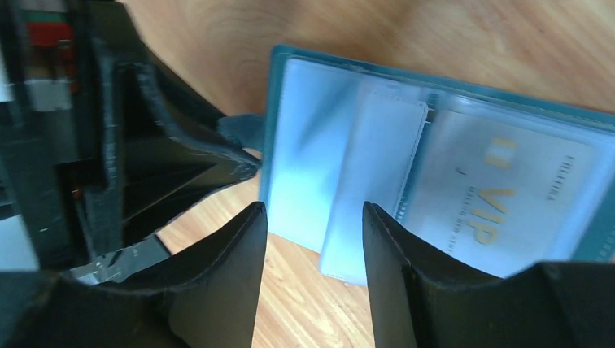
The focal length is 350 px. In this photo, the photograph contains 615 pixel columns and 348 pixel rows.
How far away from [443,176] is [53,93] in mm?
131

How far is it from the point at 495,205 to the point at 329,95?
83mm

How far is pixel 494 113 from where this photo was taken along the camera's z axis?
0.424 feet

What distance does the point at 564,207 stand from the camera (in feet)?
0.419

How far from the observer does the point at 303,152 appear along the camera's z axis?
0.172 m

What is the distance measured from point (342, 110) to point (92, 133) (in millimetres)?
97

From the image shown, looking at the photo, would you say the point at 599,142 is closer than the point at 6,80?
No

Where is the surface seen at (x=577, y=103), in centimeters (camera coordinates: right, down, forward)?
(9.7, -2.5, 12.3)

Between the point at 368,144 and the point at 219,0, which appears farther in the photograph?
the point at 219,0

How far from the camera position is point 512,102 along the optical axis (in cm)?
13.0

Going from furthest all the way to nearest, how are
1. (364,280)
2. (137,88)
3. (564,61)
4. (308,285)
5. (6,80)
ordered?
(308,285) → (364,280) → (564,61) → (137,88) → (6,80)

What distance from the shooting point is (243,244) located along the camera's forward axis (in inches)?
4.10

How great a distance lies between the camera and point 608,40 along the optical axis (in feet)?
0.373

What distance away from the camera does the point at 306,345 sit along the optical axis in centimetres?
23.1

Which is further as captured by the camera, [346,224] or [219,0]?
[219,0]

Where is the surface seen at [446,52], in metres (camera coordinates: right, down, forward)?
(0.056, -0.050, 0.140)

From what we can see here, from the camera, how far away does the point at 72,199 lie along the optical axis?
0.112 meters

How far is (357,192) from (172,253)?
0.186 m

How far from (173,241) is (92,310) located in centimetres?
25.0

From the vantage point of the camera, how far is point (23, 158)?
83 mm

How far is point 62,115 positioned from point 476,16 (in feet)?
0.463

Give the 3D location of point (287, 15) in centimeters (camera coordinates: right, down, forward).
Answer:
(-1.0, -7.8, 17.1)

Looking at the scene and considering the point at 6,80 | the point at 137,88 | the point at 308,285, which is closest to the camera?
the point at 6,80
